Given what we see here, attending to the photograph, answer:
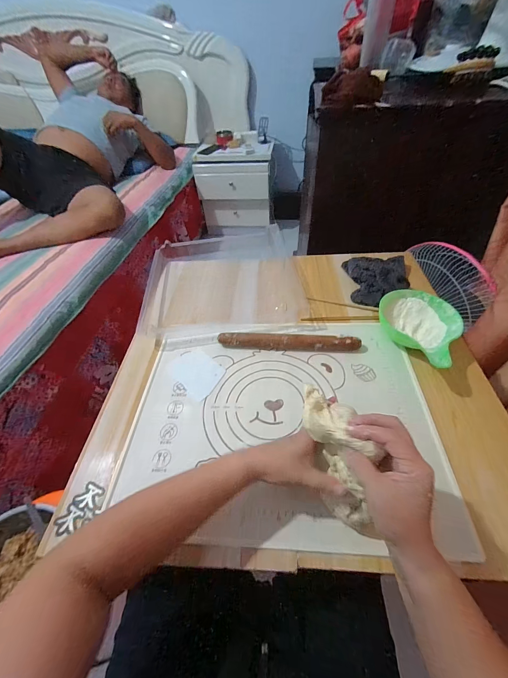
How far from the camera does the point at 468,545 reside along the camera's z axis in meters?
0.348

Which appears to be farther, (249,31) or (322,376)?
(249,31)

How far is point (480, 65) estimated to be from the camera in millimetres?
694

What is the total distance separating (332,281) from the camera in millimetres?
718

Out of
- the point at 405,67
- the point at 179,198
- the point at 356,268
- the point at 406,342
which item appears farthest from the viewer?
the point at 179,198

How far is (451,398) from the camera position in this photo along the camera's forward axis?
47.6 centimetres

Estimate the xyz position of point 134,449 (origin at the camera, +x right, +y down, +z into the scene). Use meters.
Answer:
(-0.197, 0.183, 0.460)

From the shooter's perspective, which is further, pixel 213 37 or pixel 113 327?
pixel 213 37

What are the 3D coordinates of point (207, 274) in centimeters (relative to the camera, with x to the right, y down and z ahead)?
(-13.0, -17.9, 77.5)

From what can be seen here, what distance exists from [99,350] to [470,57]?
133.1 cm

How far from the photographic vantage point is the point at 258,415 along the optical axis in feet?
1.586

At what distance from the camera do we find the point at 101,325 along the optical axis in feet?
3.170

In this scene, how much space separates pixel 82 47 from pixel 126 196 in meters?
0.995

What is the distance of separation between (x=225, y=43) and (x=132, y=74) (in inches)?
22.94

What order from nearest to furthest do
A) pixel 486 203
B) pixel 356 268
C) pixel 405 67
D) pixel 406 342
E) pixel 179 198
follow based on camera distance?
pixel 406 342 → pixel 356 268 → pixel 486 203 → pixel 405 67 → pixel 179 198

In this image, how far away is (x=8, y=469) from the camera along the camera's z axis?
2.225 feet

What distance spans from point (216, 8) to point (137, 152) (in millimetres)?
859

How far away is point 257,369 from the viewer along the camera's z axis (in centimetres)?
54.8

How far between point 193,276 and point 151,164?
3.702 ft

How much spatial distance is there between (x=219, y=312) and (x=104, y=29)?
2.020 metres

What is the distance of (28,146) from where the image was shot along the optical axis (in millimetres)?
1146

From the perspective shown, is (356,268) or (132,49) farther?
(132,49)

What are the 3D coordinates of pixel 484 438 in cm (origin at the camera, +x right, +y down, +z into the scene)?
(35.5, 15.4, 43.1)
